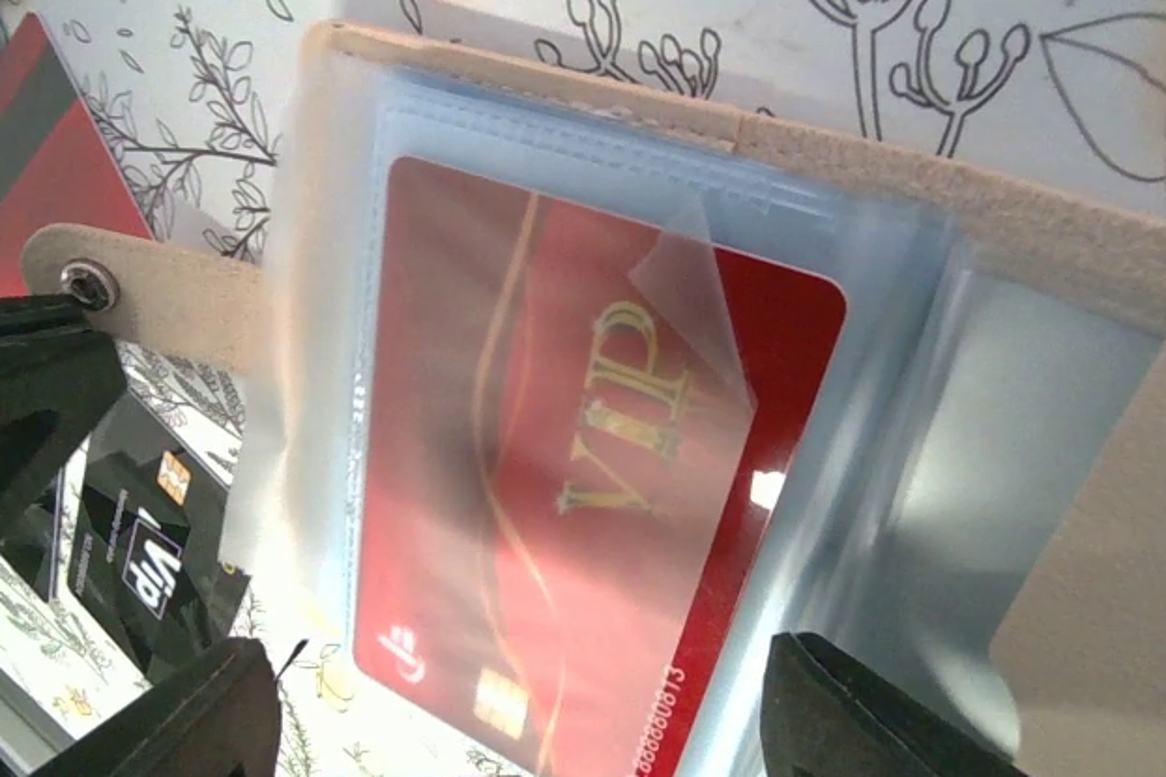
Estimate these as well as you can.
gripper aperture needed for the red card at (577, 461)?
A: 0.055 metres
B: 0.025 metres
A
